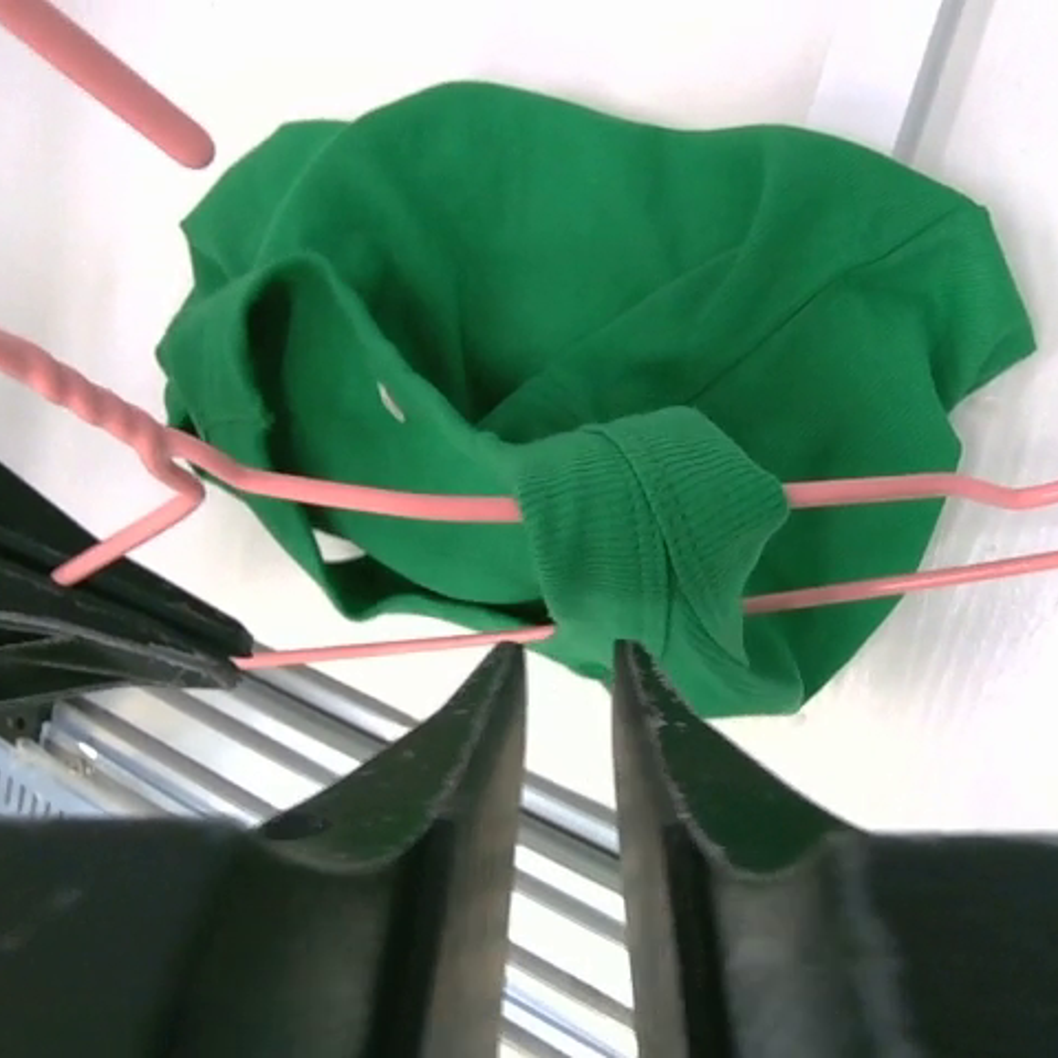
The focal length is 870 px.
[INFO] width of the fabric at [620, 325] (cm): 17.7
